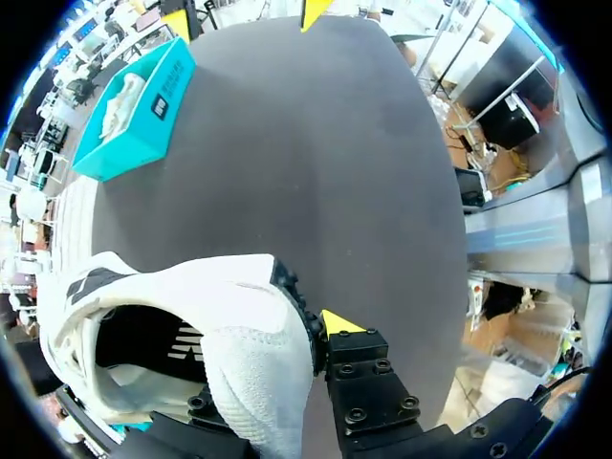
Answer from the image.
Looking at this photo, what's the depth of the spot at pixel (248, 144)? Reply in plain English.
It's roughly 356 mm from the lens.
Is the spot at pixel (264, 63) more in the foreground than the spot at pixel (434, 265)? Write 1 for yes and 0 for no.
0
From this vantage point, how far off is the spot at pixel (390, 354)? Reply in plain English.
308 mm or so.
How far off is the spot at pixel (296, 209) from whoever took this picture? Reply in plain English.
Estimated at 340 mm.
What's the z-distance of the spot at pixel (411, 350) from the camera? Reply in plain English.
Roughly 307 mm from the viewpoint.
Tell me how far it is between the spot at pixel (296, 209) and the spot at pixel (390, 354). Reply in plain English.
About 321 mm.
